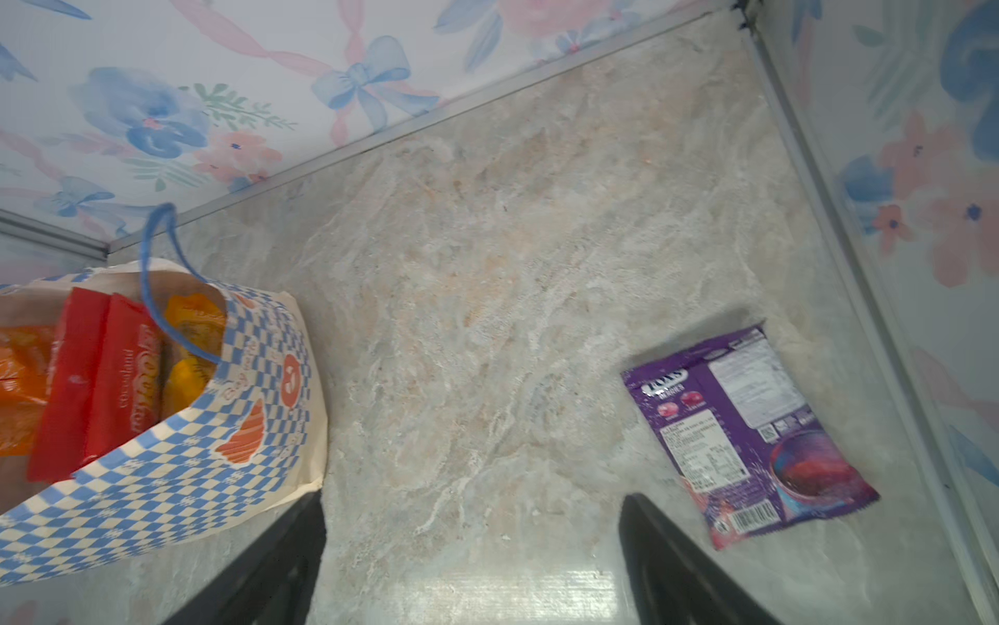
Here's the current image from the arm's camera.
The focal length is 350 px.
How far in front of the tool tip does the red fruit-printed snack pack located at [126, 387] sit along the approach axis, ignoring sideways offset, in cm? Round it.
16 cm
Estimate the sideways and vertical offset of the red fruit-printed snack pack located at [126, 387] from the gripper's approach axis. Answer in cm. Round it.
Left: 29 cm, then down: 9 cm
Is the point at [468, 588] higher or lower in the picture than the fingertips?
Lower
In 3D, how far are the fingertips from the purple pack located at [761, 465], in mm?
335 mm
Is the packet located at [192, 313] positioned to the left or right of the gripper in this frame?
Left
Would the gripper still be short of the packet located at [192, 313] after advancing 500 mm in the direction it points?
No
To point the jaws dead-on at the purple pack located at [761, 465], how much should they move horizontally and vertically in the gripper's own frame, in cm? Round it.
Right: 25 cm, then down: 16 cm
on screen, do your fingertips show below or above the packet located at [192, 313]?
Below
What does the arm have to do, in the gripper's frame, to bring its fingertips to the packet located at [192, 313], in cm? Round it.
Left: 29 cm, then down: 7 cm, then forward: 25 cm
